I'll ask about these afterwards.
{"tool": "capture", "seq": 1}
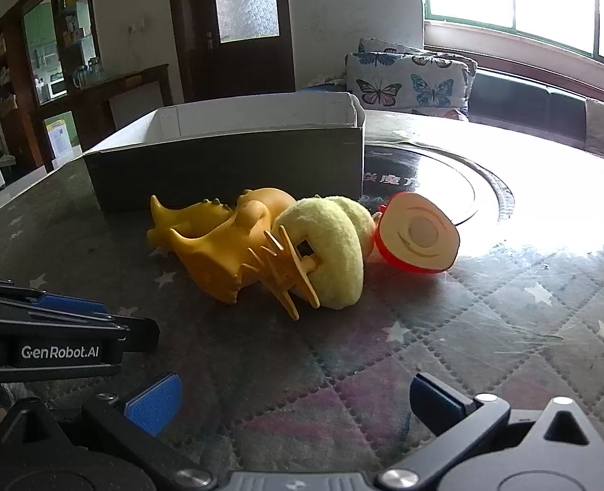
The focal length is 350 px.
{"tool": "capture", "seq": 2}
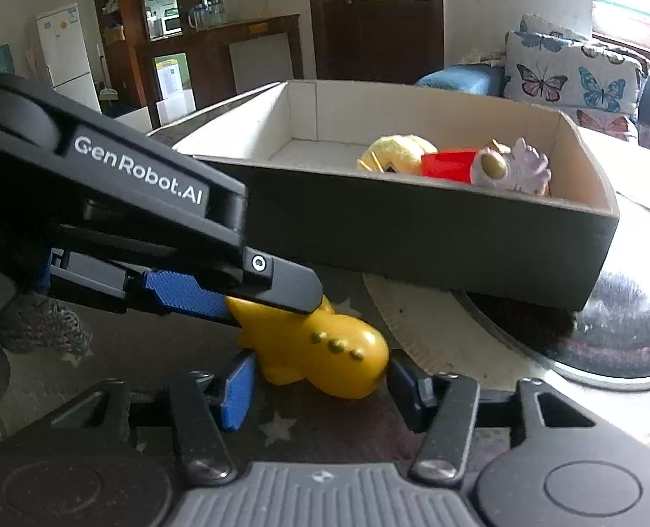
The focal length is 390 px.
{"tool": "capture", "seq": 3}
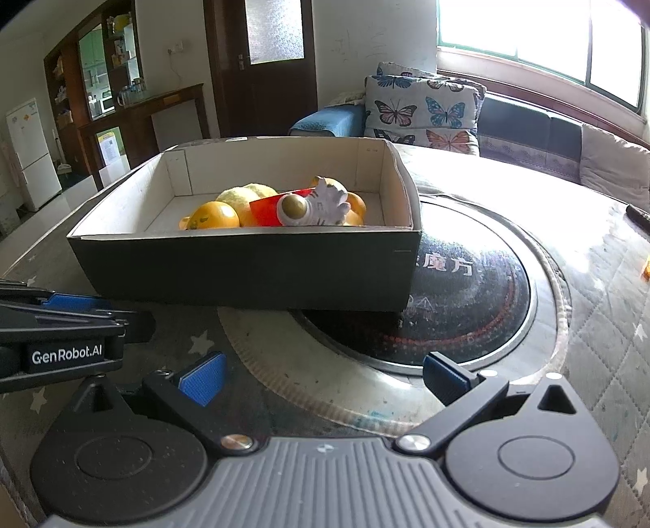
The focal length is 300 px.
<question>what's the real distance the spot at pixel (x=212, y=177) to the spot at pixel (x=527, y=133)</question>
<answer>Approx. 1.81 m</answer>
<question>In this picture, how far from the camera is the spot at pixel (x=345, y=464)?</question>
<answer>Approx. 0.05 m</answer>
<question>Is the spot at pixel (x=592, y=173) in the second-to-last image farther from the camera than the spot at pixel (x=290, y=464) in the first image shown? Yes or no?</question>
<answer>Yes</answer>
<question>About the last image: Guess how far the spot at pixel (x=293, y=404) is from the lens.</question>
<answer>Approx. 0.16 m</answer>
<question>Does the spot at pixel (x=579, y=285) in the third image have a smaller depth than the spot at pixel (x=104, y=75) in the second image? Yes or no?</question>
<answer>Yes</answer>
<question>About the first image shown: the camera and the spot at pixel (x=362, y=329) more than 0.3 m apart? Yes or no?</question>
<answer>No</answer>
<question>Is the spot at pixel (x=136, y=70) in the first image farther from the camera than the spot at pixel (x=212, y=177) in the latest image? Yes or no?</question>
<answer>Yes</answer>
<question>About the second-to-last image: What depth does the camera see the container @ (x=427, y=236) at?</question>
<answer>Approx. 0.20 m</answer>
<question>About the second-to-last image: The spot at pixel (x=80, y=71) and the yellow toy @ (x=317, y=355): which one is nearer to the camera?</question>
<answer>The yellow toy @ (x=317, y=355)</answer>
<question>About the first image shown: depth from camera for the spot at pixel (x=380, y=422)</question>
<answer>Approx. 0.14 m</answer>
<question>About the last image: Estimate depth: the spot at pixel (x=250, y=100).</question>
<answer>Approx. 2.06 m</answer>
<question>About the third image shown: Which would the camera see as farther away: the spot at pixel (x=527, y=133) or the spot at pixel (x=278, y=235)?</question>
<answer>The spot at pixel (x=527, y=133)</answer>
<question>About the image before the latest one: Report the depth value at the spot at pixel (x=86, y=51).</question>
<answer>Approx. 3.20 m</answer>
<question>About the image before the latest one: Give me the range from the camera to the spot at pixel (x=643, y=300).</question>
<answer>Approx. 0.20 m</answer>
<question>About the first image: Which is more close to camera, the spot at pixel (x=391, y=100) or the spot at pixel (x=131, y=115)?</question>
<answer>The spot at pixel (x=391, y=100)</answer>
